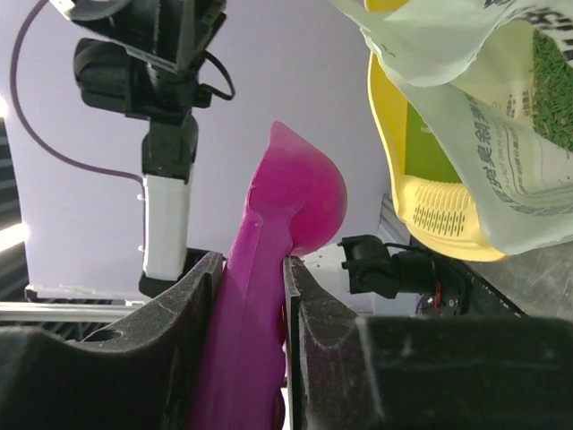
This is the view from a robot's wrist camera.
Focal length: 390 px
The distance between the lens and the spot at column 475, row 73 is 29.9cm.
The distance from the camera to the spot at column 402, row 279 is 59.4cm.
The spot at column 53, row 235 is at a depth of 92.8cm.
The camera is separated from the spot at column 564, row 106 by 26.6cm.
From the lens, the spot at column 414, row 116 is about 55.6cm away.
Measured from the camera, the spot at column 312, row 45 is 78.4cm away.
Seen from the camera, the spot at column 141, row 218 lies at a depth of 91.6cm.
